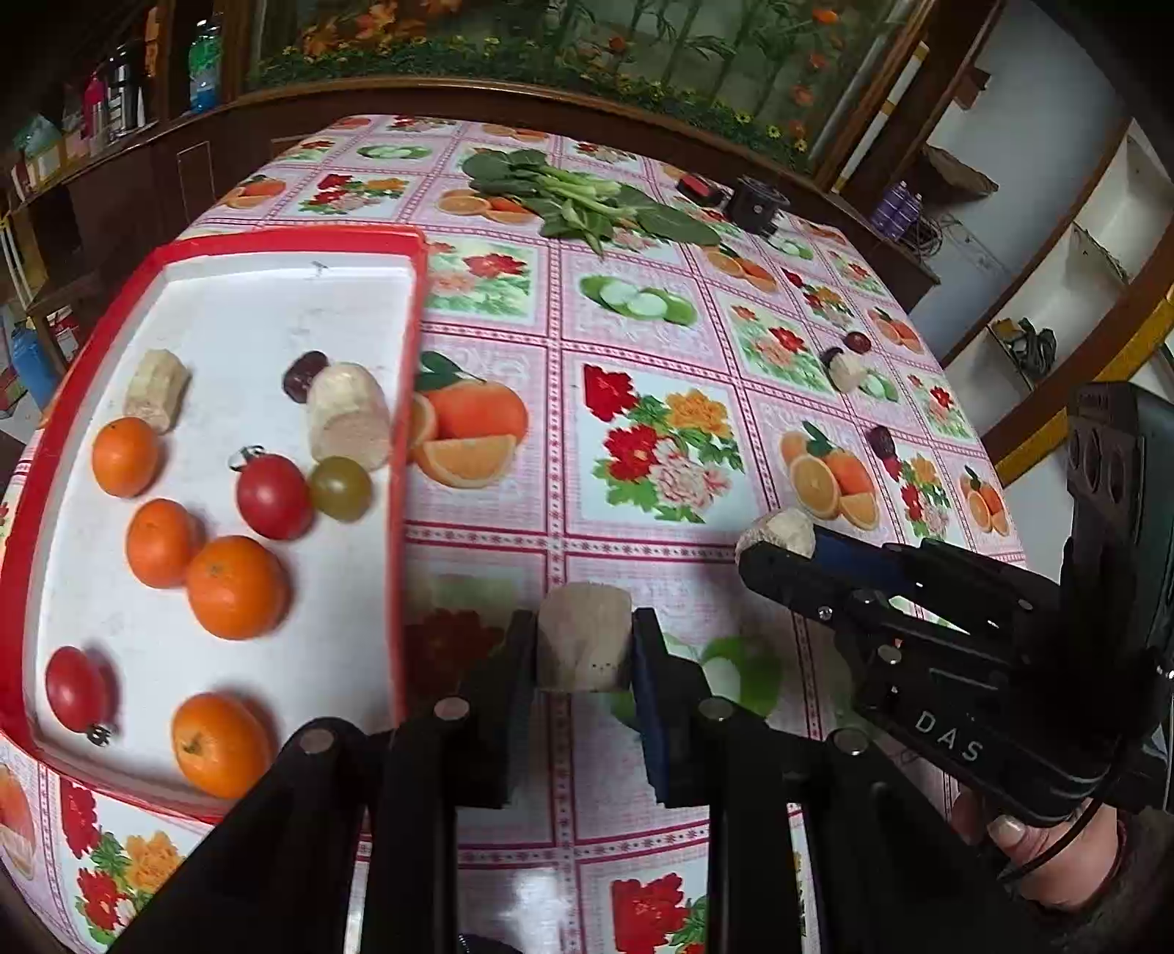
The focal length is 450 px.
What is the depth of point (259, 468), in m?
0.131
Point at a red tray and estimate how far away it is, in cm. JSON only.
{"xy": [400, 410], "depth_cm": 16.1}
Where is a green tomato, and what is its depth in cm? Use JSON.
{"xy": [340, 489], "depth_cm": 14.8}
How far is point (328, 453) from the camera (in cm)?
15.1
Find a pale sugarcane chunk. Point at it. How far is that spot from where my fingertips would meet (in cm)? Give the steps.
Where the fingertips would meet: at (580, 622), depth ≈ 13.1 cm
Pale sugarcane chunk: at (584, 635), depth ≈ 10.5 cm
Ahead = object depth − fingertip depth = 10.5 − 13.1 = -2.6 cm
Right of the fingertips ≈ 0.1 cm
Down from the fingertips ≈ -0.3 cm
Straight-line distance = √(ahead² + right² + down²) = √((-2.6)² + 0.1² + (-0.3)²) = 2.6 cm
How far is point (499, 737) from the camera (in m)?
0.073
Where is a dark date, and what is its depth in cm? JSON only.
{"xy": [303, 375], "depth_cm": 16.8}
